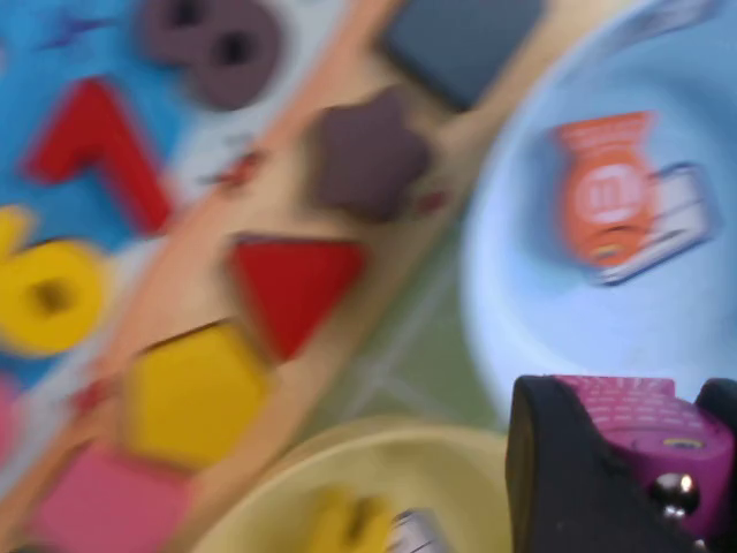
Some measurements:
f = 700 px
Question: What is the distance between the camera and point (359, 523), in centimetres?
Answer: Maybe 18.1 centimeters.

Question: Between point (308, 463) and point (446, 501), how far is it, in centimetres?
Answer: I get 4.3 centimeters.

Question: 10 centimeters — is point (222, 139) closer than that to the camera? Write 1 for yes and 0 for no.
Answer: 0

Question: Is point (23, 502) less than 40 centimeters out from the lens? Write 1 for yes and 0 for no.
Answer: 1

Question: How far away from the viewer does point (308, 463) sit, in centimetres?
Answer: Maybe 16.7 centimeters.

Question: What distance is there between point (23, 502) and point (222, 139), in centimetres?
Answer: About 10.5 centimeters.

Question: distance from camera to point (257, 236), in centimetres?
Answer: Point (257, 236) sits about 17.5 centimeters away.

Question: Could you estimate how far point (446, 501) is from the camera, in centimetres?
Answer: It's 18.6 centimeters away.

